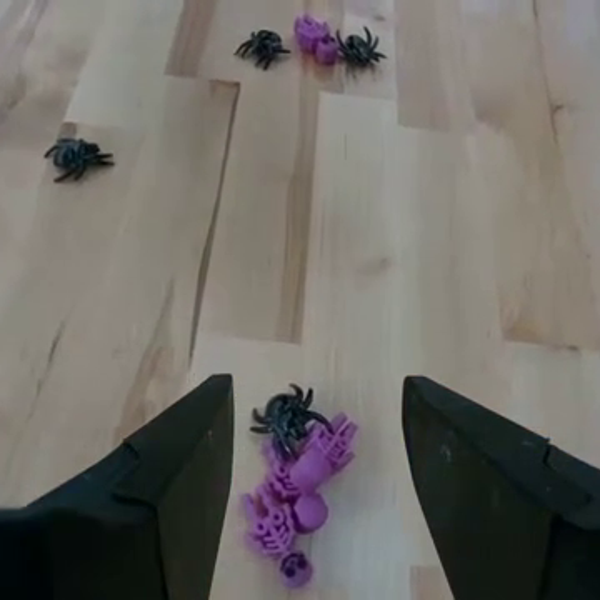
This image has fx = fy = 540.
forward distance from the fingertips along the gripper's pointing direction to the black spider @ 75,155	174 mm
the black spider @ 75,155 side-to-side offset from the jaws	left 106 mm
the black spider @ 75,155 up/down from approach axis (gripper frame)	up 34 mm
